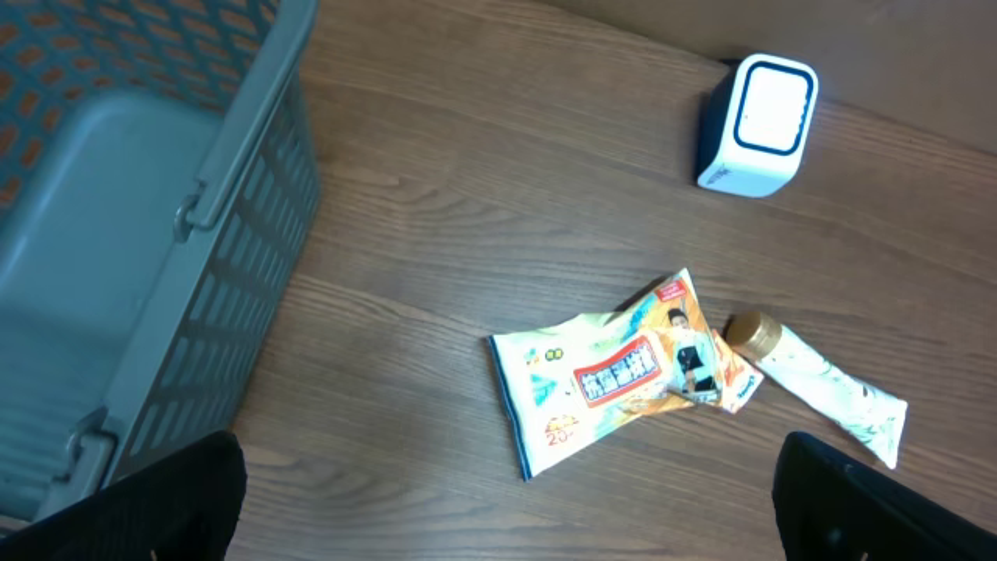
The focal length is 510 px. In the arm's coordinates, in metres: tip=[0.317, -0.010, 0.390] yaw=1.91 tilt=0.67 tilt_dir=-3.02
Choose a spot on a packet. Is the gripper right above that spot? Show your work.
Packet: pixel (608, 368)
Spot straight below the gripper: (427, 397)
Offset right in the image: about 0.164 m
Offset up in the image: about 0.028 m
Image right, in the arm's axes = (cos(yaw), sin(yaw)) = (cos(1.91), sin(1.91)) = (-0.333, 0.943)
Image up, in the arm's axes = (-sin(yaw), cos(yaw)) = (-0.943, -0.333)
Move = offset right * image right + offset up * image up = 0.164 * (-0.333, 0.943) + 0.028 * (-0.943, -0.333) = (-0.081, 0.145) m
Goal = tip + move = (0.317, -0.010) + (-0.081, 0.145) = (0.236, 0.135) m
Length of the move = sqrt((-0.081)^2 + 0.145^2) = 0.166 m
Lined up (within 0.02 m)? 0.166 >= 0.02, so no
